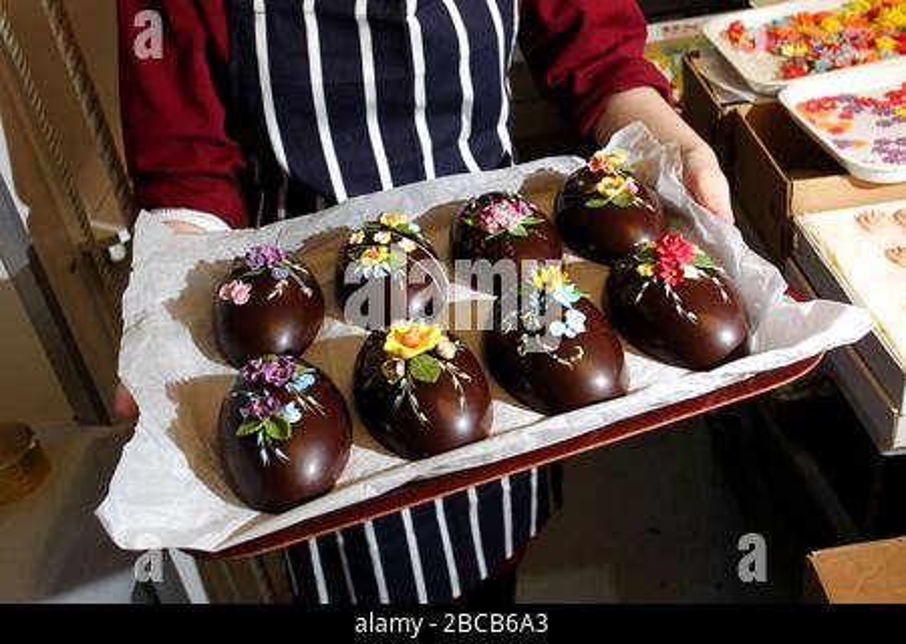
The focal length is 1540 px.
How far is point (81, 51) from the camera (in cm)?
156.7
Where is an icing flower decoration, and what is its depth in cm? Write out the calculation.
Pixel: (270, 405)
Edges: (262, 461), (284, 357)
Size in pixels = sqrt((284 - 262)^2 + (461 - 357)^2) = 106 px
Physical size: about 8.8 cm
Distance = focal length * physical size / size in pixels = 1540 * 8.8 / 106 = 127.8 cm
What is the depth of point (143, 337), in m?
1.357
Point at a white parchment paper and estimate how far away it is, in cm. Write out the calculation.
Pixel: (200, 379)
Edges: (139, 403), (864, 312)
Size in pixels = sqrt((864 - 139)^2 + (403 - 312)^2) = 731 px
Physical size: about 62.8 cm
Distance = focal length * physical size / size in pixels = 1540 * 62.8 / 731 = 132.3 cm
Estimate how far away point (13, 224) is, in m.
1.472
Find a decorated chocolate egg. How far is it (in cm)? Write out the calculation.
Pixel: (282, 433)
Edges: (276, 512), (288, 357)
Size in pixels = sqrt((288 - 276)^2 + (512 - 357)^2) = 155 px
Physical size: about 12.7 cm
Distance = focal length * physical size / size in pixels = 1540 * 12.7 / 155 = 126.2 cm
